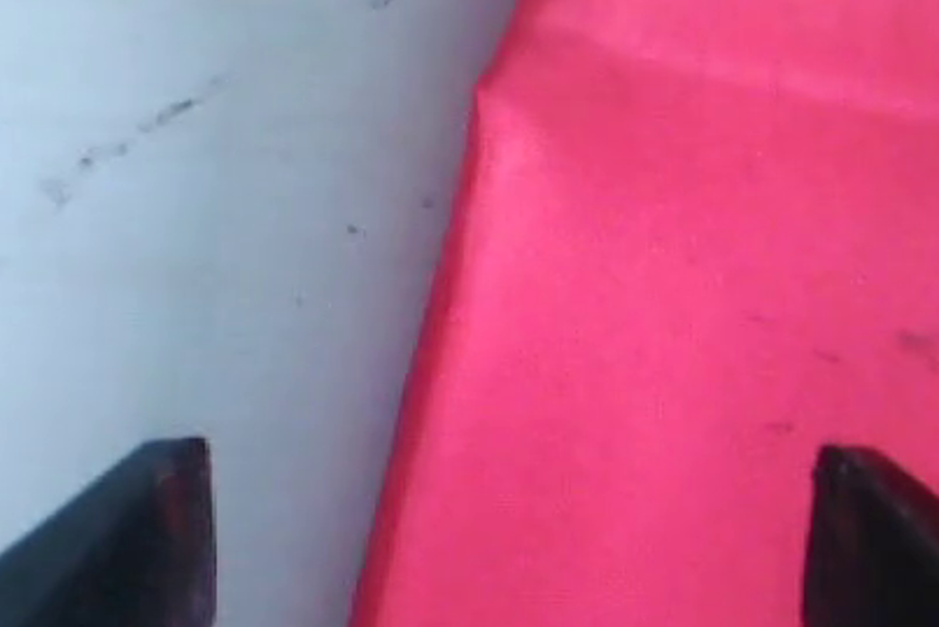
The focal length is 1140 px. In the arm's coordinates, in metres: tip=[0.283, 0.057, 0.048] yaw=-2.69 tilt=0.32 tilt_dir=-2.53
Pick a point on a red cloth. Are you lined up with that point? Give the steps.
Red cloth: at (821, 175)
Going straight down, the gripper lands at: (396, 312)
Error right in the picture ≈ 0.073 m
Error up in the picture ≈ 0.016 m
Picture right, in the arm's axes = (cos(yaw), sin(yaw)) = (cos(-2.69), sin(-2.69)) = (-0.900, -0.436)
Picture up, in the arm's axes = (-sin(yaw), cos(yaw)) = (0.436, -0.900)
Move = error right × picture right + error up × picture up = 0.073 × (-0.900, -0.436) + 0.016 × (0.436, -0.900) = (-0.059, -0.046) m
Goal = tip + move = (0.283, 0.057) + (-0.059, -0.046) = (0.224, 0.011) m
Length of the move = √((-0.059)² + (-0.046)²) = 0.075 m
Lined up (within 0.02 m)? 0.075 ≥ 0.02, so no
